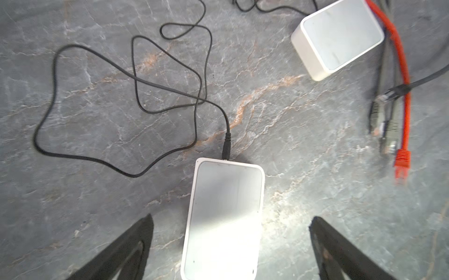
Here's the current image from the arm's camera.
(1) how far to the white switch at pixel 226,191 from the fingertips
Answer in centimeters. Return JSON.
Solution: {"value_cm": 5.7}
